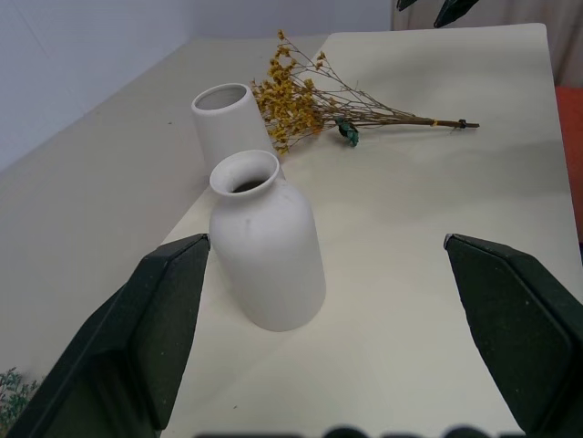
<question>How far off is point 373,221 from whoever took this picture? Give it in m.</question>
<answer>0.362 metres</answer>
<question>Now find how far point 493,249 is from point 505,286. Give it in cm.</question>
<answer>1.0 centimetres</answer>
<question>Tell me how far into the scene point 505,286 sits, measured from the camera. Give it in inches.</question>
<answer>3.0 inches</answer>
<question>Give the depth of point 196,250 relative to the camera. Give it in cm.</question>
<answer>9.2 centimetres</answer>
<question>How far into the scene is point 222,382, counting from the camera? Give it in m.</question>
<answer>0.272 metres</answer>
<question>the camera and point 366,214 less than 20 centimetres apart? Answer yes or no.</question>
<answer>no</answer>
